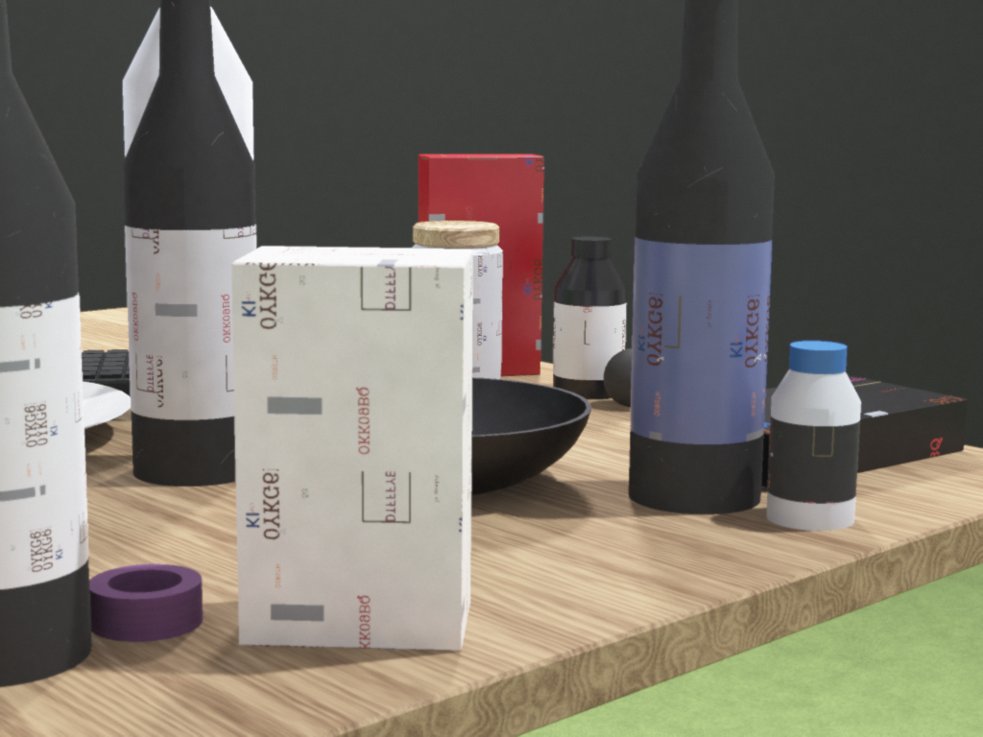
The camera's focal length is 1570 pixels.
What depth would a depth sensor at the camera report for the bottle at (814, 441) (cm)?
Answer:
83.4
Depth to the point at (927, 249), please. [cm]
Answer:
383.9
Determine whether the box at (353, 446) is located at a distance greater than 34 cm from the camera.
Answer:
Yep.
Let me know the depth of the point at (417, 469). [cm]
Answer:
64.5
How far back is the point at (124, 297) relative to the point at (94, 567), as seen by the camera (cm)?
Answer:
256.7
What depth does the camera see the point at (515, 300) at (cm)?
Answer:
126.0
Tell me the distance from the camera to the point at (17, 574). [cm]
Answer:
61.1
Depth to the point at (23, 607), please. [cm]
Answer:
61.4
